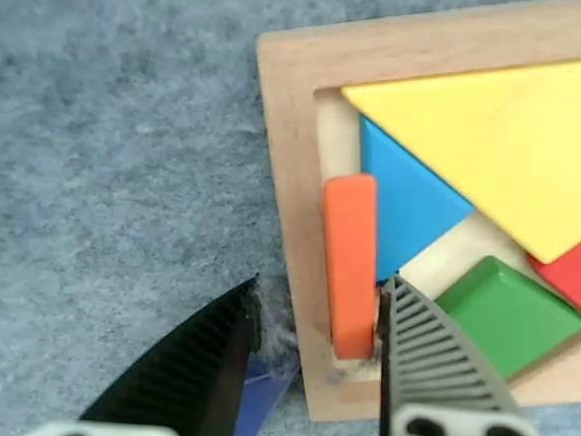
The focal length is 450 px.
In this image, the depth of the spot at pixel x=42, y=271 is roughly 12 cm.
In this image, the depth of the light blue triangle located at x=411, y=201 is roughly 10 cm.
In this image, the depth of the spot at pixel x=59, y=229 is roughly 12 cm.
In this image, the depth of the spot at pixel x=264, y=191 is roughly 11 cm.
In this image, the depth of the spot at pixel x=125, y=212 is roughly 11 cm.
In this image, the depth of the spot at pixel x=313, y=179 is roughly 10 cm.
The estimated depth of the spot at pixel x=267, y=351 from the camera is 13 cm.
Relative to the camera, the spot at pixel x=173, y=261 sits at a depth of 12 cm.
